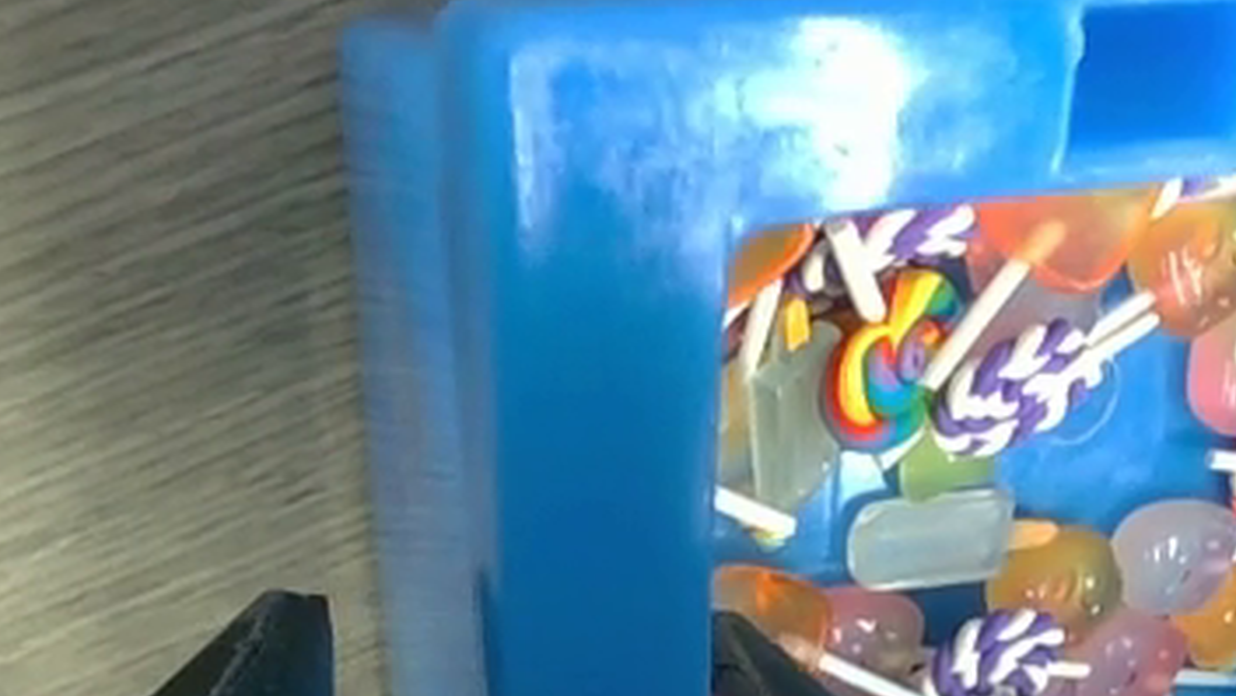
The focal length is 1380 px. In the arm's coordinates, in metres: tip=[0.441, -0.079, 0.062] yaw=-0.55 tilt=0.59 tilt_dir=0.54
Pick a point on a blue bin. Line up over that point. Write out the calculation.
Blue bin: at (646, 89)
Going straight down, the gripper lands at: (504, 623)
Gap right in the picture ≈ -0.009 m, ignoring height (the point only appears right of the landing spot because of the viewpoint)
Gap up in the picture ≈ 0.063 m
Picture right, in the arm's axes = (cos(yaw), sin(yaw)) = (cos(-0.55), sin(-0.55)) = (0.853, -0.523)
Picture up, in the arm's axes = (-sin(yaw), cos(yaw)) = (0.523, 0.853)
Move = gap right · picture right + gap up · picture up = -0.009 · (0.853, -0.523) + 0.063 · (0.523, 0.853) = (0.025, 0.058) m
Target = tip + move = (0.441, -0.079) + (0.025, 0.058) = (0.466, -0.021) m
Distance to move = √(0.025² + 0.058²) = 0.063 m
Lined up already (within 0.02 m)? 0.063 ≥ 0.02, so no
